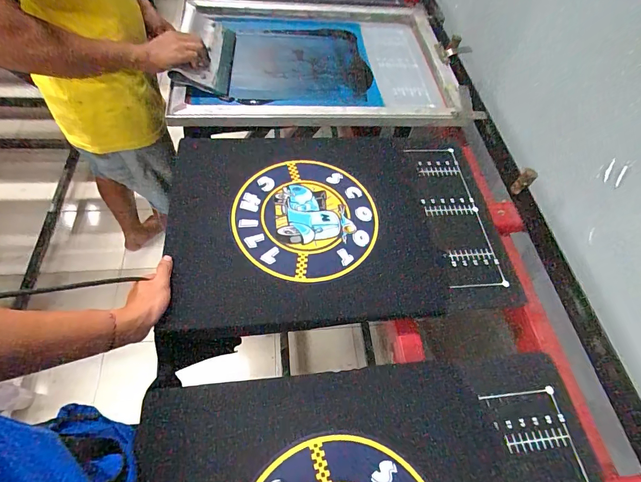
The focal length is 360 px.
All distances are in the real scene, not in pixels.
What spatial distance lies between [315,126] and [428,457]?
65.3 cm

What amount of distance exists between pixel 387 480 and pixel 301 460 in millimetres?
110

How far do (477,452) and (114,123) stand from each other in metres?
0.95

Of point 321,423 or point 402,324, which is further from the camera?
point 402,324

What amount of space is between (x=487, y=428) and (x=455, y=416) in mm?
46

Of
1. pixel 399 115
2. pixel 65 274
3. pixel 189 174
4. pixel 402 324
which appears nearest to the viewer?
pixel 402 324

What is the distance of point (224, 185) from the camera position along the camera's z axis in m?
1.06

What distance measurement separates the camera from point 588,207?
692 mm

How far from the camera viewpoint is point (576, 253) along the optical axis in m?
0.73

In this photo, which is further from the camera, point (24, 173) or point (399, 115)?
point (24, 173)

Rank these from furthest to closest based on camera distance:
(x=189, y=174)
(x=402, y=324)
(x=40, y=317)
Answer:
(x=189, y=174) → (x=402, y=324) → (x=40, y=317)

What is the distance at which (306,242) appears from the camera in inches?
25.02

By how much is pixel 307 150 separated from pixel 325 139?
55 mm

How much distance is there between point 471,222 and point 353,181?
0.24 metres

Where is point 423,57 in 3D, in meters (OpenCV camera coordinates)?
(0.276, -0.491, 0.967)

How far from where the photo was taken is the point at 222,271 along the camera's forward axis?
0.59 m

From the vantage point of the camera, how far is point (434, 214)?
2.303 feet

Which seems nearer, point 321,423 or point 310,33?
point 321,423

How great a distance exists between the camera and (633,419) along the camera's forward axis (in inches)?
21.35

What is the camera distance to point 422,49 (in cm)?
97.4

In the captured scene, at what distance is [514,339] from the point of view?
24.63 inches

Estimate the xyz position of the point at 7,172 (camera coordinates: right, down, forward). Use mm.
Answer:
(-1639, -357, 1898)

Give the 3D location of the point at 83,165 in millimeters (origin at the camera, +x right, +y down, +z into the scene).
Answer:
(-1248, -400, 1910)
